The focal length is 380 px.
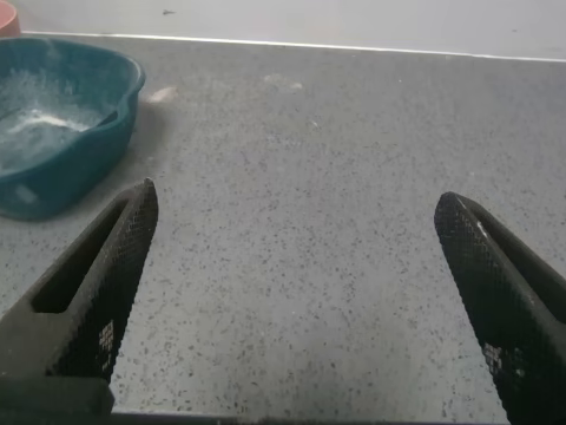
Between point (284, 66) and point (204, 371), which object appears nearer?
point (204, 371)

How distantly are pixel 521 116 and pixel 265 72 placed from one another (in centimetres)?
33.5

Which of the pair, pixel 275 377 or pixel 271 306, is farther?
pixel 271 306

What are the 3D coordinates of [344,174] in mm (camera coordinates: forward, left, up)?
(393, -62, 39)

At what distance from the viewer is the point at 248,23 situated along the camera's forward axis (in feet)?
1.91

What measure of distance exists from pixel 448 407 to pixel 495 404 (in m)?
0.03

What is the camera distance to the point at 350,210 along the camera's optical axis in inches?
14.04

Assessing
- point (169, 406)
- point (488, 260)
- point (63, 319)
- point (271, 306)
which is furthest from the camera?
point (271, 306)

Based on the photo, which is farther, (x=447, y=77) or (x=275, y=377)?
(x=447, y=77)

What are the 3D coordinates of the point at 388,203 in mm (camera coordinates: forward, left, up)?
(366, -99, 8)

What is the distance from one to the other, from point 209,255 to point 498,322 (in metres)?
0.24

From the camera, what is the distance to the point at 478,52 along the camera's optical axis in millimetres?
605

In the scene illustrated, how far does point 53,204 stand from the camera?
1.017 ft

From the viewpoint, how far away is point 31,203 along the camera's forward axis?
0.962ft

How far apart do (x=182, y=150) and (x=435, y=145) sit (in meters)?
0.28

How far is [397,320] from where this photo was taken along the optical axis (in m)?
0.28

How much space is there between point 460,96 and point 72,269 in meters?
0.55

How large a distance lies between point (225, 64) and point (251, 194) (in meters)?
0.28

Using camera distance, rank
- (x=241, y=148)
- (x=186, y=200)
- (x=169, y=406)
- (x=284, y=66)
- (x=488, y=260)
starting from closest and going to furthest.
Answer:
(x=488, y=260) < (x=169, y=406) < (x=186, y=200) < (x=241, y=148) < (x=284, y=66)

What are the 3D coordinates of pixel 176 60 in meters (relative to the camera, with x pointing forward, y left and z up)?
(0.551, 0.156, 0.221)

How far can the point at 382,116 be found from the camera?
1.554 feet

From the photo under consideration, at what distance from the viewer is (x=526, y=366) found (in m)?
0.08

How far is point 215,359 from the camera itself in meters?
0.25
